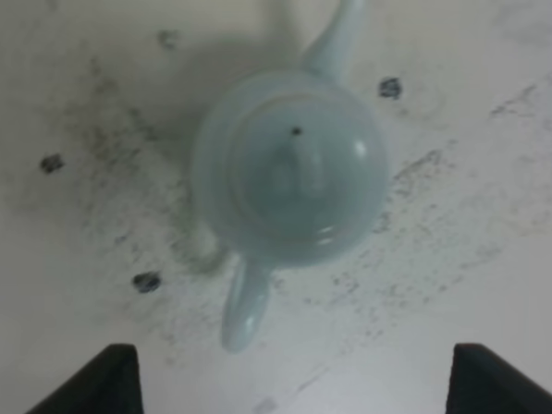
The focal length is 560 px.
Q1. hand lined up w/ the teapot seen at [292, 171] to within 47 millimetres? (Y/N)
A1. Y

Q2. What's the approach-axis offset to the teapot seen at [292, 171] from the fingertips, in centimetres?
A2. 7.1 centimetres

